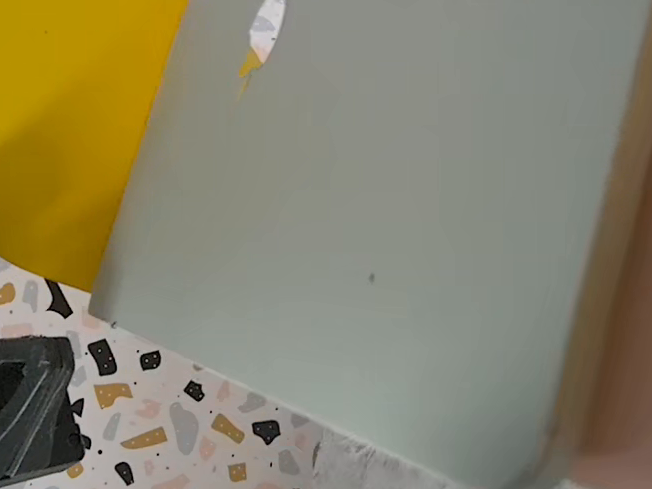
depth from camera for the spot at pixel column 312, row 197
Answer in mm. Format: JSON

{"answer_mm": 164}

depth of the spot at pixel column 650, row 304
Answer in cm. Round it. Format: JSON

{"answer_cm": 9}

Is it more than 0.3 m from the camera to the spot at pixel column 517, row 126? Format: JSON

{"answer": false}

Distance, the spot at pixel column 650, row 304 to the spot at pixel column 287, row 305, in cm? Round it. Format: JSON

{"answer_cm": 8}

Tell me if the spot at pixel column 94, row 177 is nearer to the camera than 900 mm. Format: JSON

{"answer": true}

